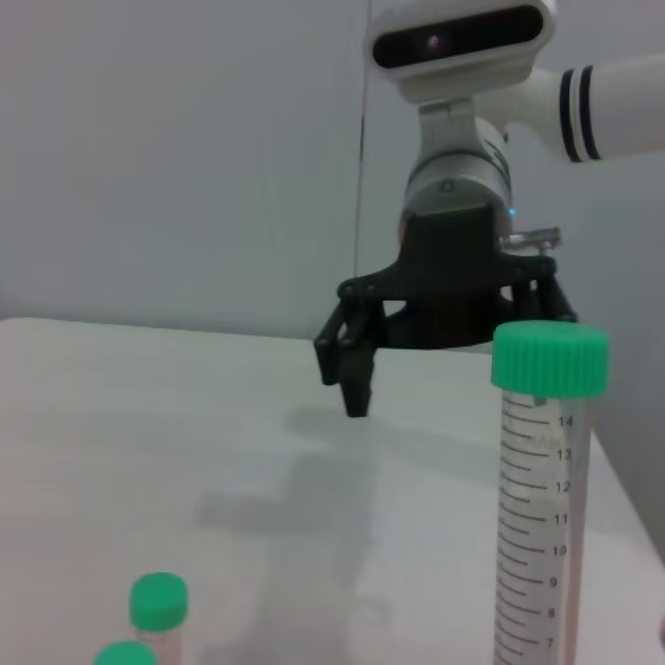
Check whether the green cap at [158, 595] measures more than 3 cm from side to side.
No.

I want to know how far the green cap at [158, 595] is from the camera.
Roughly 30.5 cm.

